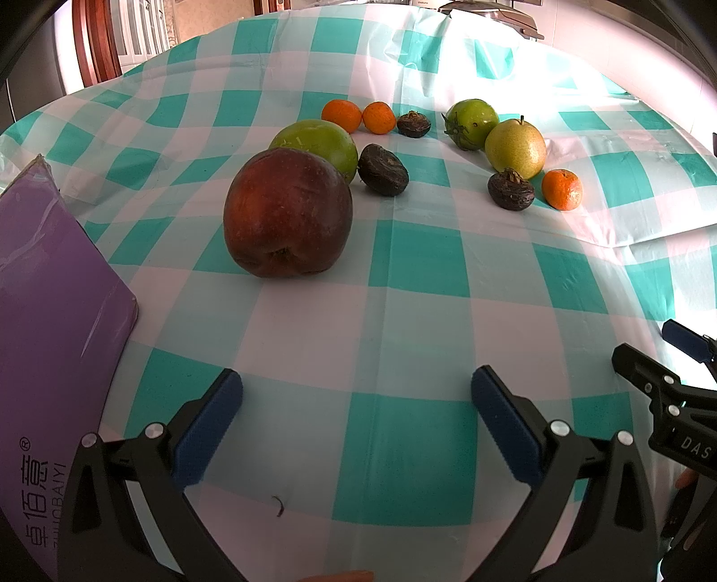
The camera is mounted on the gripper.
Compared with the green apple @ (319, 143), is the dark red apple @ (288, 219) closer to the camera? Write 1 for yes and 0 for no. 1
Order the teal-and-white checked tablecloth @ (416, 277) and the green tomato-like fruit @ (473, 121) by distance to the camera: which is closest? That would be the teal-and-white checked tablecloth.
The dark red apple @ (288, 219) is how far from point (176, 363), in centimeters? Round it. 9 cm
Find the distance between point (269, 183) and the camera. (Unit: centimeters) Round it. Depth: 11 cm.
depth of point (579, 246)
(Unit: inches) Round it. The camera is 7 in from point (579, 246).
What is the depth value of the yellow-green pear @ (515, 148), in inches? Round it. Close to 8 in.
